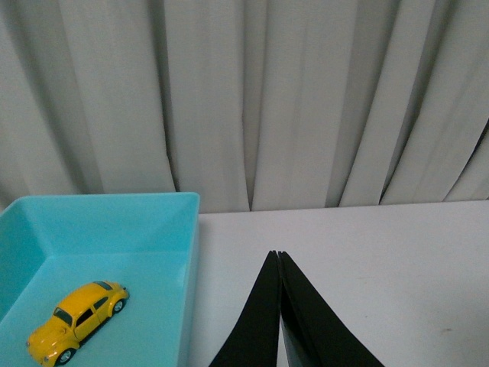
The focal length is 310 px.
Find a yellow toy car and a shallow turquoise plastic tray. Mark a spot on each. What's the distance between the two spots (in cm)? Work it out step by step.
Yellow toy car: at (53, 343), depth: about 30.2 cm
Shallow turquoise plastic tray: at (63, 242), depth: about 44.2 cm
Difference across the image: about 10.5 cm
Depth difference = 44.2 - 30.2 = 14.0 cm
Distance = sqrt(difference across the image^2 + depth difference^2) = sqrt(10.5^2 + 14.0^2) = 17.5 cm
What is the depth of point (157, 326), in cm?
35.6
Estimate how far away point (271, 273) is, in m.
0.085
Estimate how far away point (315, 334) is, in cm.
6.5
